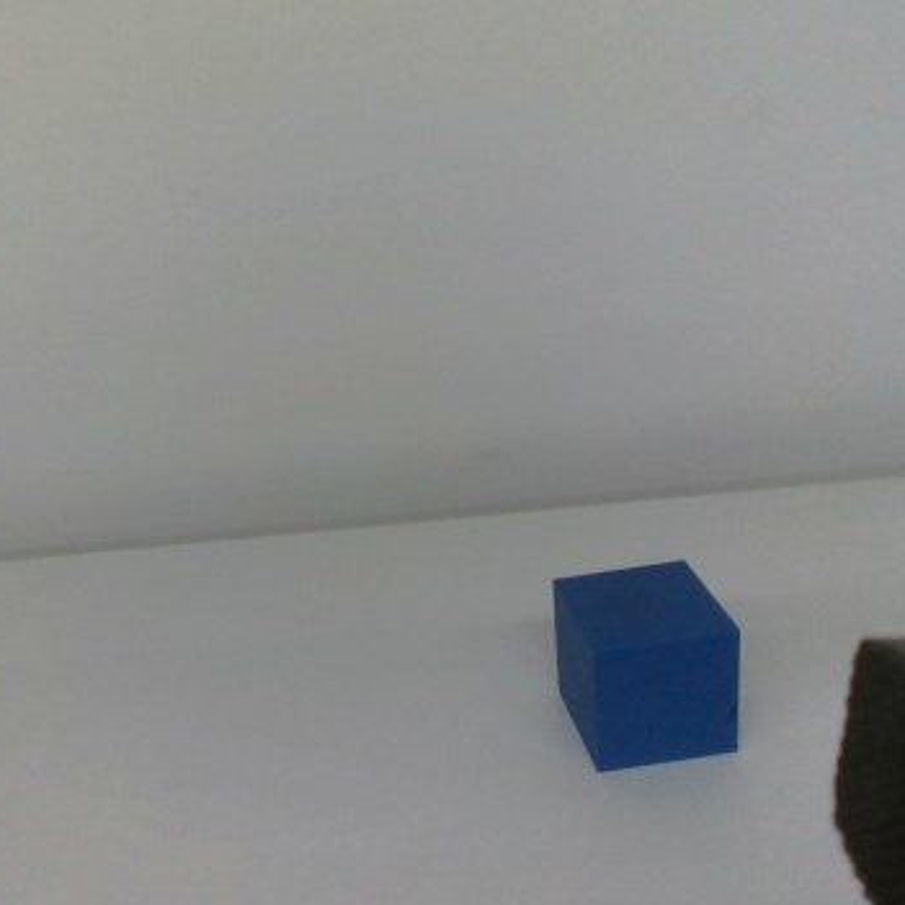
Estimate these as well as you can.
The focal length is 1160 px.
Determine whether the blue cube at 643,663 is within 19 cm of the end-effector fingertips. Write 1 for yes and 0 for no.
0
